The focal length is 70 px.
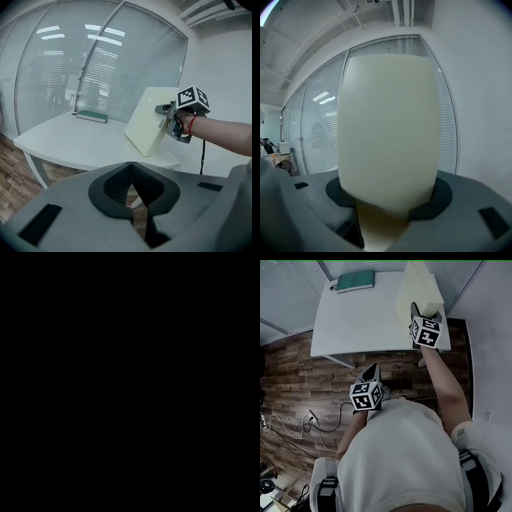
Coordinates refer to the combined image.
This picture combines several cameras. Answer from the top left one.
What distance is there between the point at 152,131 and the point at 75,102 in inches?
29.87

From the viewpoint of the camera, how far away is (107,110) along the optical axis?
761mm

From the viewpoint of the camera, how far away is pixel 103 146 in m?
0.33

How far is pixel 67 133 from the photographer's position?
0.33 m

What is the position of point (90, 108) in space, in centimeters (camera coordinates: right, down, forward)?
(-36.4, -17.9, 72.4)

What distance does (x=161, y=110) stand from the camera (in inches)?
10.39

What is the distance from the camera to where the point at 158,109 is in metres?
0.28

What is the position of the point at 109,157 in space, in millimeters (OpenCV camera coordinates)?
(-66, 123, 277)

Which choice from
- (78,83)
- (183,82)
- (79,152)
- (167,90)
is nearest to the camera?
(79,152)

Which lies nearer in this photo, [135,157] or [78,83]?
[135,157]

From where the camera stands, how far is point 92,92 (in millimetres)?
676

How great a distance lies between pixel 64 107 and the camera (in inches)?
25.94

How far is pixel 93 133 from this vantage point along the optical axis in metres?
0.40

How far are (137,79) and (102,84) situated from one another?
360mm

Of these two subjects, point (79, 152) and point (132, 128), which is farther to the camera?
point (132, 128)

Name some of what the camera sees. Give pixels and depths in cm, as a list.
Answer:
- cream slab [149,123]: 34.0 cm
- table [73,140]: 29.9 cm
- green book [91,116]: 57.7 cm

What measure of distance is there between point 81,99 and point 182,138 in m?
0.86

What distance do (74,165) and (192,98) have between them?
409 millimetres
